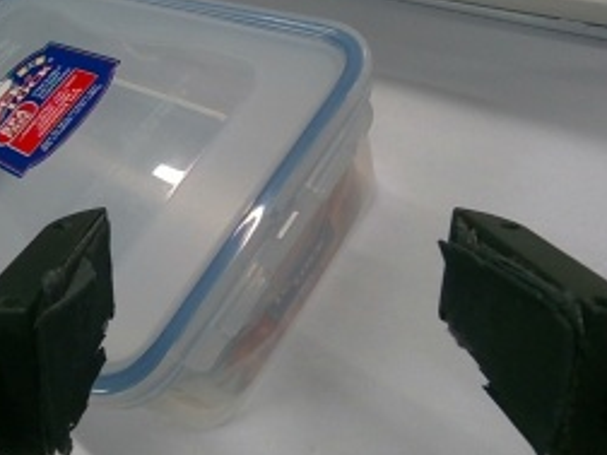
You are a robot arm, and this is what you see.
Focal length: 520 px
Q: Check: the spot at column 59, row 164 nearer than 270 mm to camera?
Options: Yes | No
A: Yes
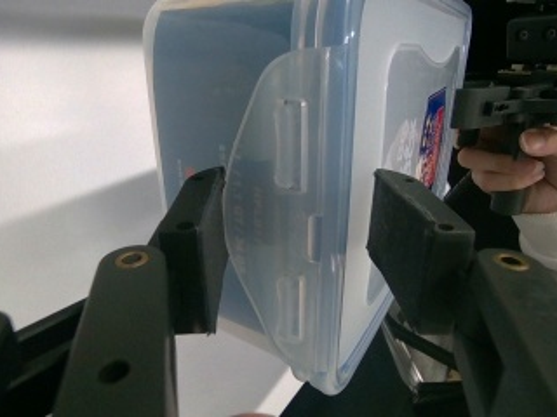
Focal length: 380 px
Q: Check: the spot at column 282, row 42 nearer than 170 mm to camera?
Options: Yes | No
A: Yes
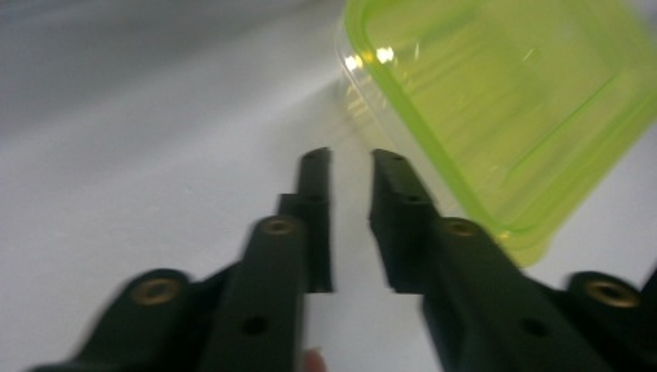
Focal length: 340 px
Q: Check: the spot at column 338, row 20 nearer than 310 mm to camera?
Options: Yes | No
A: Yes
